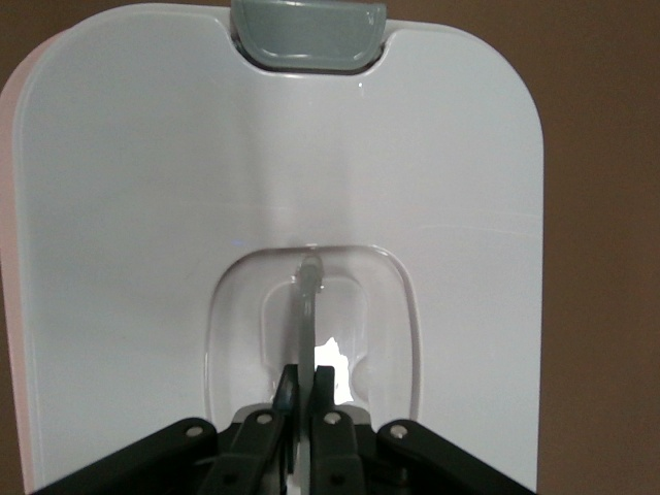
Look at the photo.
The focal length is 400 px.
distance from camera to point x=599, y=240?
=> 0.375 metres.
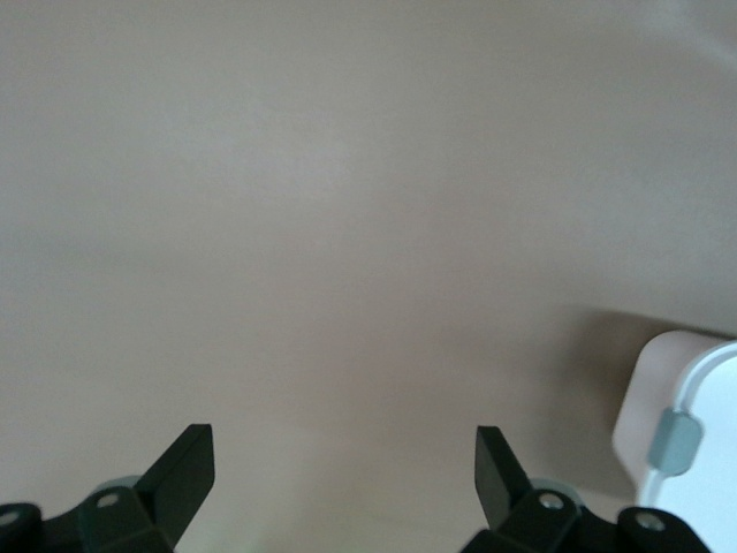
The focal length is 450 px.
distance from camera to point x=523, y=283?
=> 0.589 metres.
